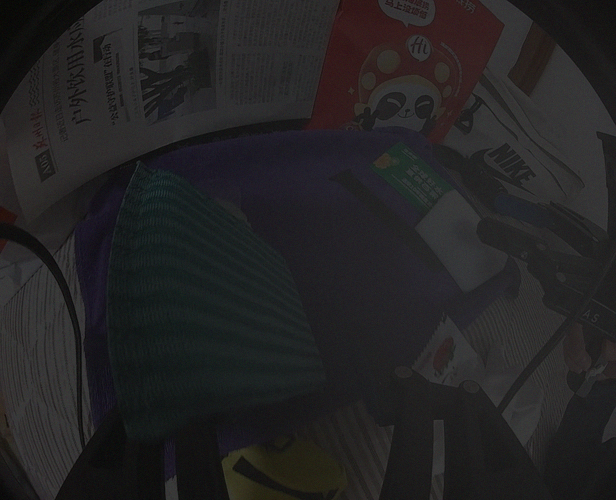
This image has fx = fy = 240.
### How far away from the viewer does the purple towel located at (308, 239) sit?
18.0 centimetres

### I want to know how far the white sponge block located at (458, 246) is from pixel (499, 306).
10.4 centimetres

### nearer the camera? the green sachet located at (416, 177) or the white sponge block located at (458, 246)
The white sponge block

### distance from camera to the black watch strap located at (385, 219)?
20.6 centimetres

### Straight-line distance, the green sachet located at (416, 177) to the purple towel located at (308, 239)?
14.8 centimetres

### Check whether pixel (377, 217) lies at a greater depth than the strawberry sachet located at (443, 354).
Yes

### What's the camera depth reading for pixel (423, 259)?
19.3 centimetres

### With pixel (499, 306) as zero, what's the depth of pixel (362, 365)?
-10.9 centimetres

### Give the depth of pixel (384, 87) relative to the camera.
18.3 centimetres

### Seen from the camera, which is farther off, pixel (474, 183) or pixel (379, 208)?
Pixel (474, 183)

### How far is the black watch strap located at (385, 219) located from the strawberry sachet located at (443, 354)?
13.0 centimetres

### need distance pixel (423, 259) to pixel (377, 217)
5.8 centimetres

